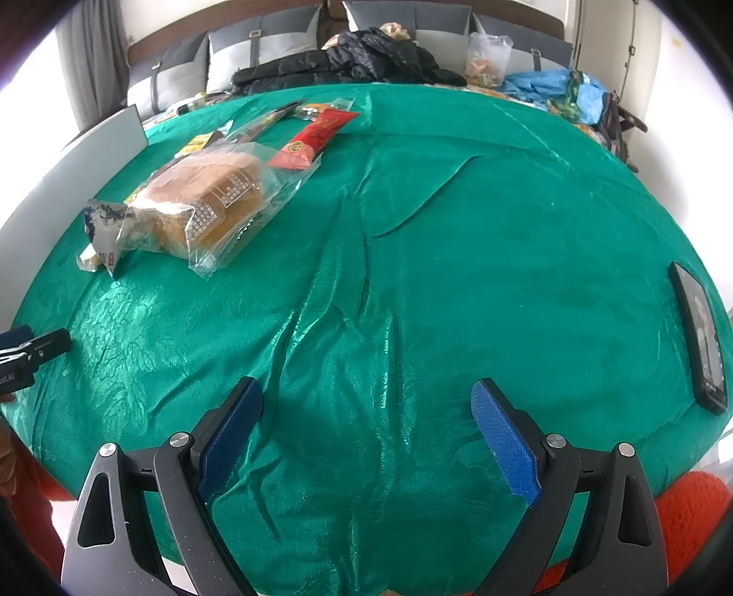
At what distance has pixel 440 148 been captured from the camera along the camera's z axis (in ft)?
0.799

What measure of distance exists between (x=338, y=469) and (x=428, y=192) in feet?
0.613

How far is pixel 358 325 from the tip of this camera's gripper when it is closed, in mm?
26

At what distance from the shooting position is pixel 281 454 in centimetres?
9.6

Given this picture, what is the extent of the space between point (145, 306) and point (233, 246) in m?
0.076

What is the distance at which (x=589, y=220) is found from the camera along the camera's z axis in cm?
18.4

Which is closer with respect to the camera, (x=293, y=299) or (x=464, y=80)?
(x=293, y=299)

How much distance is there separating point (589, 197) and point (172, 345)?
0.374 metres

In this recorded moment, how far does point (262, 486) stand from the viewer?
0.088 meters

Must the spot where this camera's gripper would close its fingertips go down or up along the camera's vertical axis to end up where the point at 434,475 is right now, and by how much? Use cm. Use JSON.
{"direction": "down", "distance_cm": 3.0}

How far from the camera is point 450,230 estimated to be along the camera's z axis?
17.0 cm

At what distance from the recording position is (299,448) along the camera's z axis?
0.098 meters

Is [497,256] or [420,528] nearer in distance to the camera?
[420,528]

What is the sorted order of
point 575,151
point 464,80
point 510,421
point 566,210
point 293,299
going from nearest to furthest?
point 510,421
point 293,299
point 566,210
point 575,151
point 464,80

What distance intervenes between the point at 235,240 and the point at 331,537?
0.470 feet

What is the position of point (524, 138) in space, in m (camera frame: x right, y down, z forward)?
(0.220, -0.224, 0.289)

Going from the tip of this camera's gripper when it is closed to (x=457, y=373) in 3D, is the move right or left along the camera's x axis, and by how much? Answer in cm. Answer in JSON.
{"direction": "right", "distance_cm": 4.0}

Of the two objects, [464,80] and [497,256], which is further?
[464,80]

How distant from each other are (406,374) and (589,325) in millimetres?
116

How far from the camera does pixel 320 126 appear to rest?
0.735ft

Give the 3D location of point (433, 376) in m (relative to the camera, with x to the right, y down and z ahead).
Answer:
(0.030, 0.032, 0.116)

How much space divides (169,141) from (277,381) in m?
0.491

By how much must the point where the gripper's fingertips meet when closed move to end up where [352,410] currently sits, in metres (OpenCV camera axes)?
(-0.006, 0.007, -0.021)

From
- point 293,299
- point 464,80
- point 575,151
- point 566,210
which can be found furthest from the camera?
point 464,80

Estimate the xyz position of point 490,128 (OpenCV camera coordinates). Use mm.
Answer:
(170, -233, 296)

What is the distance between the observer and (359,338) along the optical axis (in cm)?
12.7

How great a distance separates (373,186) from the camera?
0.199 m
